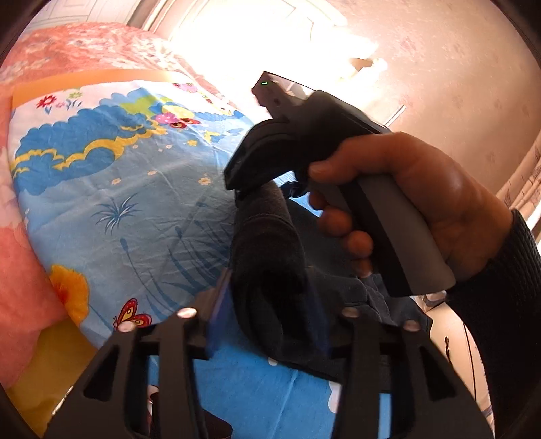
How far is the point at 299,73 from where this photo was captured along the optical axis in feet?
2.466

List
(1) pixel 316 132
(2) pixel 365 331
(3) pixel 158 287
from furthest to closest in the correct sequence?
(3) pixel 158 287
(1) pixel 316 132
(2) pixel 365 331

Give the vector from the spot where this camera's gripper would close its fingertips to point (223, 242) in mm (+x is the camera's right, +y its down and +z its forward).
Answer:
(-51, -11, 101)

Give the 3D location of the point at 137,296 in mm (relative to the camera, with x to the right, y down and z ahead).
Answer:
(-108, 62, 139)

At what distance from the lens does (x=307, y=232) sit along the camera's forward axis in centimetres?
27.3

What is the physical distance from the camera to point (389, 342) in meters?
0.061

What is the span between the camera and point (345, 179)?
0.367ft

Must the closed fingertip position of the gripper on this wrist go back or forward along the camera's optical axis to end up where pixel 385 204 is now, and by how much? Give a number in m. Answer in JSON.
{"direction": "back", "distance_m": 0.026}

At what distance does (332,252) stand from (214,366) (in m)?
0.211

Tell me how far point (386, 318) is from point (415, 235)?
0.279m

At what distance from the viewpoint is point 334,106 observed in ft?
0.328

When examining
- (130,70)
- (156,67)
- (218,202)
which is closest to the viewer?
(218,202)

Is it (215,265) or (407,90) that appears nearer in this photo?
(215,265)

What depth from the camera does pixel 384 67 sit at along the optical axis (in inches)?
24.10

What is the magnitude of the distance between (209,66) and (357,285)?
1018mm

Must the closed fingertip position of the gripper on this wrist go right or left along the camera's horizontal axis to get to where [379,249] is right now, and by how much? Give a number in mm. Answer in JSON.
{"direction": "right", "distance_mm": 66}

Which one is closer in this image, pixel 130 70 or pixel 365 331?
pixel 365 331

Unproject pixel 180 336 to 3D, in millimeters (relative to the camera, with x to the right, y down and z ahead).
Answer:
(-33, 42, 64)

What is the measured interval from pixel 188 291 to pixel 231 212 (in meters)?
0.122

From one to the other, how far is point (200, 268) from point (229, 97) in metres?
0.588

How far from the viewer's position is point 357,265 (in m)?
0.124

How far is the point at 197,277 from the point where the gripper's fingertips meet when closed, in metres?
0.091

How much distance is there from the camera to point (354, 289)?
26.2 cm

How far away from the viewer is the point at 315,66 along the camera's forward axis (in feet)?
2.334

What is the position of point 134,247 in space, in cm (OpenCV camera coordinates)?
(-12.3, 2.4, 16.2)

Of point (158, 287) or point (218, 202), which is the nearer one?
point (158, 287)

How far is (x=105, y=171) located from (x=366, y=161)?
26.0cm
